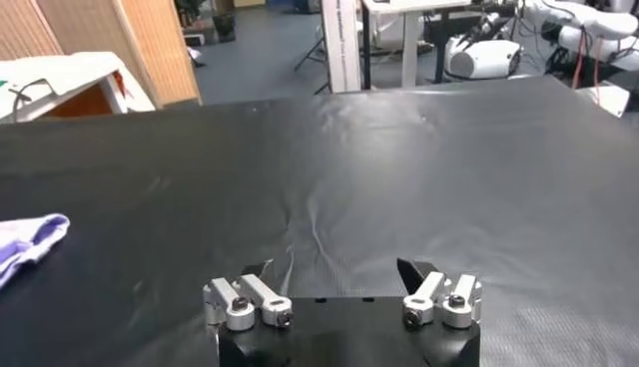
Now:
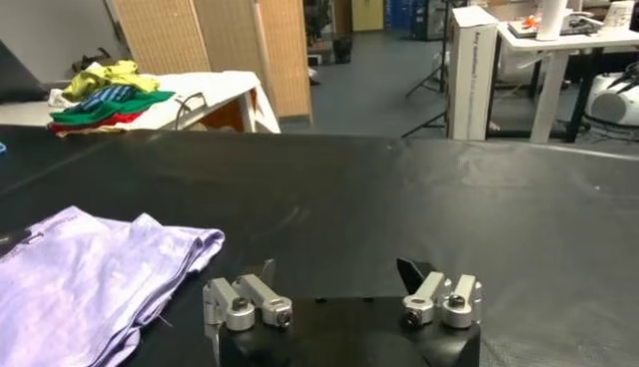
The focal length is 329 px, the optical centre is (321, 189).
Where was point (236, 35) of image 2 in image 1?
[88, 13]
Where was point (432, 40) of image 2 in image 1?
[314, 13]
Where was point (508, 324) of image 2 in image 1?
[348, 239]
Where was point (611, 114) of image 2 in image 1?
[464, 70]
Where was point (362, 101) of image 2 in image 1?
[252, 78]
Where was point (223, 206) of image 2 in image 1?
[73, 193]
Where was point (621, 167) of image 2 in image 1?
[443, 101]
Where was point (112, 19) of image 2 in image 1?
out of view
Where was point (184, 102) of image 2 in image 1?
[20, 91]
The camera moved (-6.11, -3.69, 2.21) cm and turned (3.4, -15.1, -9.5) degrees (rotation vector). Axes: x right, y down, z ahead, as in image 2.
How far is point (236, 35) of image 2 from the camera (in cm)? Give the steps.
In image 1: (88, 13)
Lens distortion: small
With the camera's turn undone = (88, 13) rotated by (-3.4, 15.1, 9.5) degrees = (229, 33)
Disparity in x = 229 - 236 = -7 px, too small to triangulate
Depth ~ 220.0 cm
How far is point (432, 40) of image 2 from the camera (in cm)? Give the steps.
In image 1: (314, 13)
Lens distortion: small
With the camera's turn undone = (314, 13) rotated by (-3.4, 15.1, 9.5) degrees = (429, 39)
Disparity in x = 429 - 432 = -3 px, too small to triangulate
Depth ~ 555.1 cm
